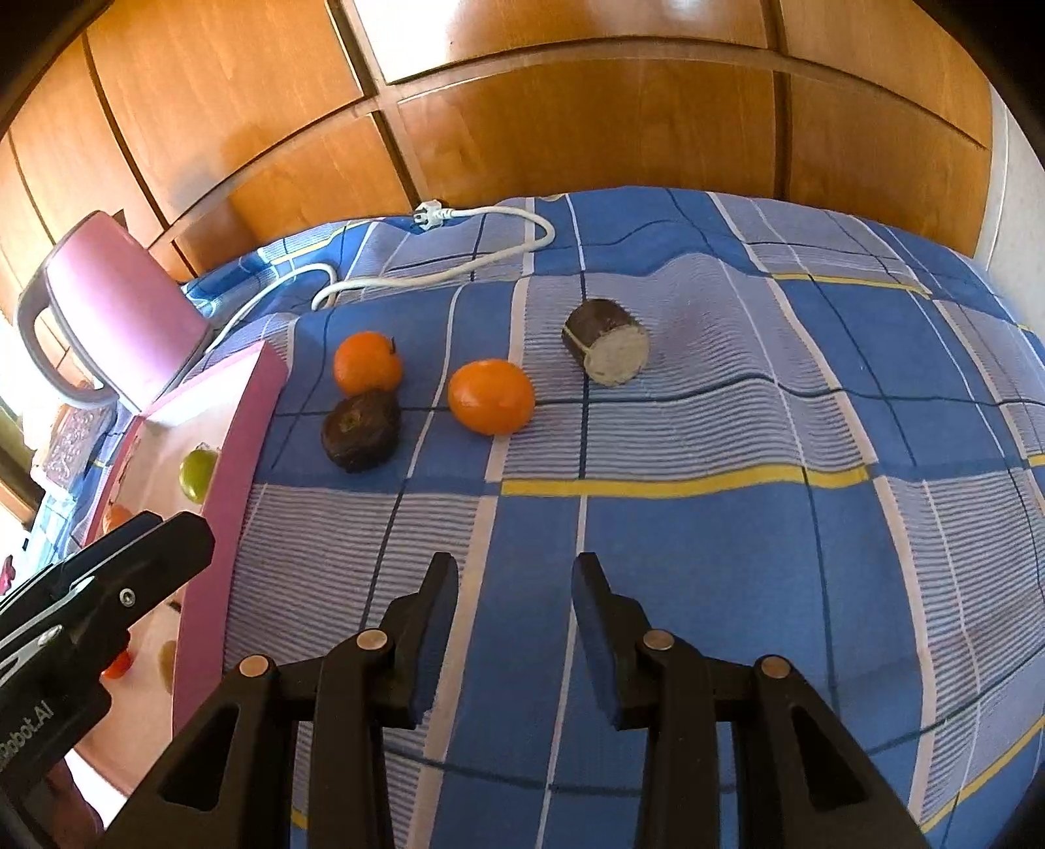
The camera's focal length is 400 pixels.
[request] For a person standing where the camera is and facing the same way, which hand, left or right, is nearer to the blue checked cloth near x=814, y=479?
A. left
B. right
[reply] B
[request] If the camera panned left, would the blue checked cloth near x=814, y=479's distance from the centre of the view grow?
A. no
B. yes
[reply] B
